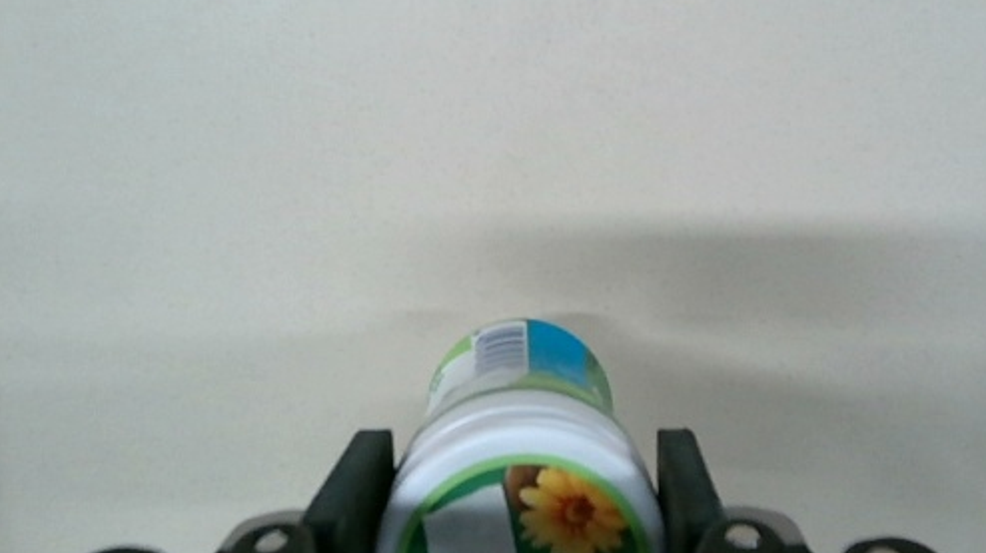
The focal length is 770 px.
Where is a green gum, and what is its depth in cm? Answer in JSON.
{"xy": [513, 522], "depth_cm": 13.2}
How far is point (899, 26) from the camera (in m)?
0.240
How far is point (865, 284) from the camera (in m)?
0.251
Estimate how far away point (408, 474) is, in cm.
13.4
